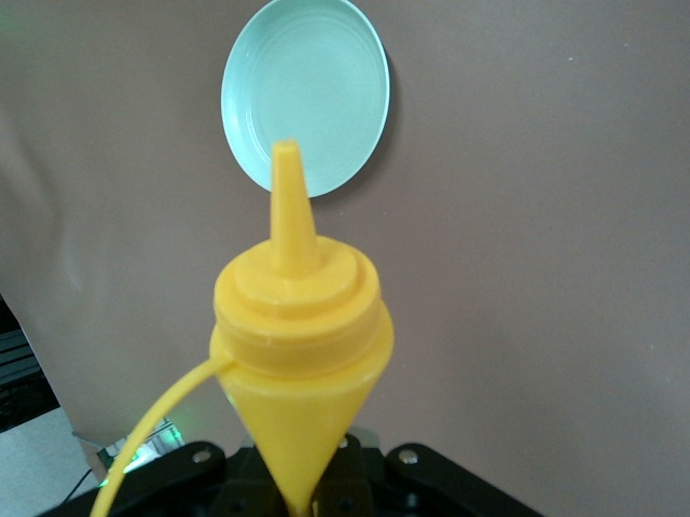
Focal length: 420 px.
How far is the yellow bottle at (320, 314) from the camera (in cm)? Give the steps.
True size ≈ 3.8 cm
Edge pixels: (232, 362), (378, 283)
Apparent size = √((378 - 232)² + (362 - 283)²) = 166 px
Depth = focal length × true size / apparent size = 420 × 3.8 / 166 = 9.6 cm
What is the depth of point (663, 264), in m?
0.33
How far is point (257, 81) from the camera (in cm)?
45.8
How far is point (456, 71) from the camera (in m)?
0.37
